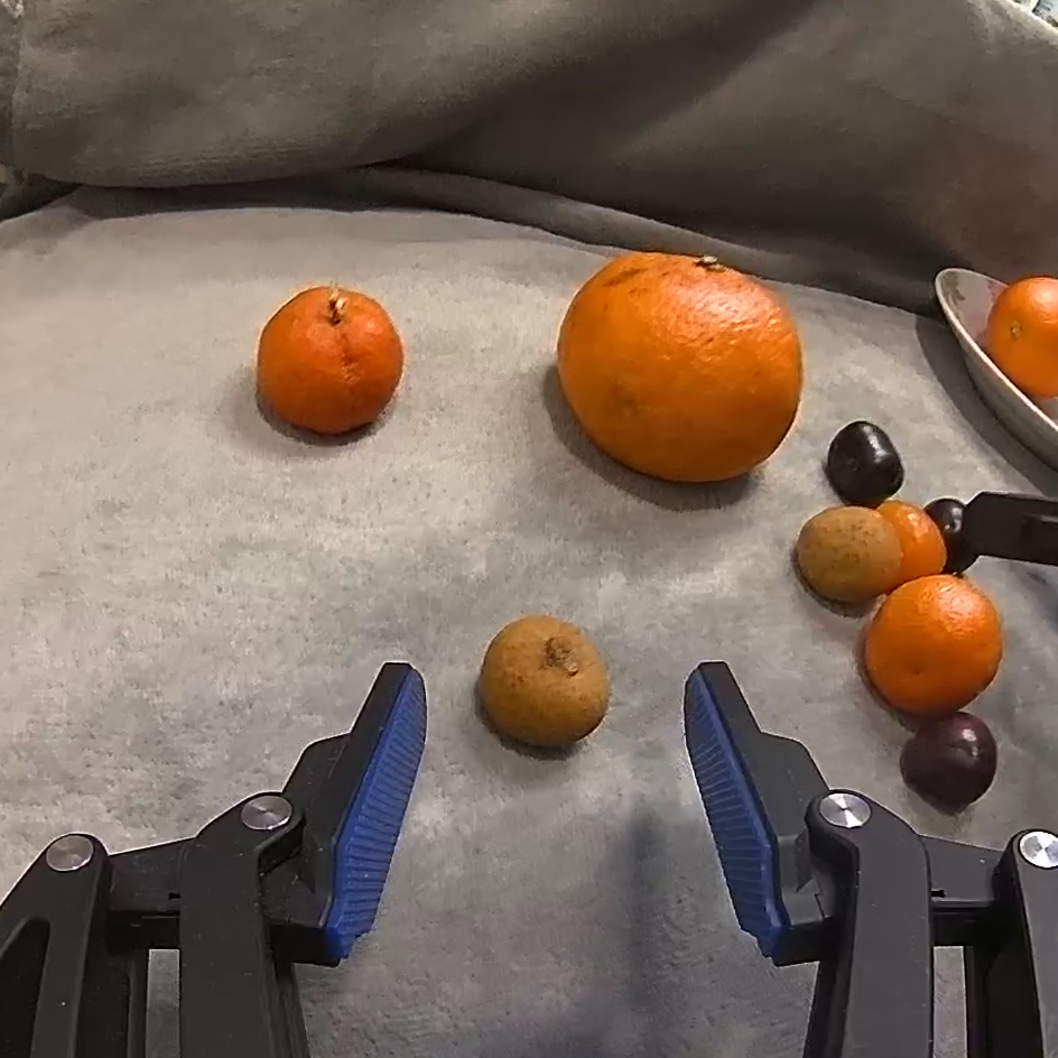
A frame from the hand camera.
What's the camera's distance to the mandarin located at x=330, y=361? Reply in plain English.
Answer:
Somewhere near 169 mm.
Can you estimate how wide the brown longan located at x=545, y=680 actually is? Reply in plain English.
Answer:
That'd be about 26 mm.
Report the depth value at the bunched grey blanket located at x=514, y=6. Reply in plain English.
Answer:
Its depth is about 211 mm.
